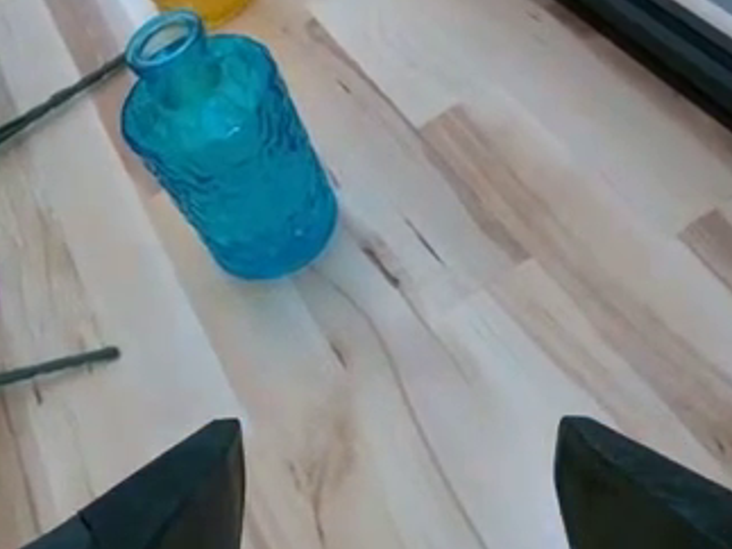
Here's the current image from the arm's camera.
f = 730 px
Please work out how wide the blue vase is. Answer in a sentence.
Edge to edge, the blue vase spans 6.1 cm.

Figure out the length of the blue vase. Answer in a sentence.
The span of the blue vase along its longest direction is 11.7 cm.

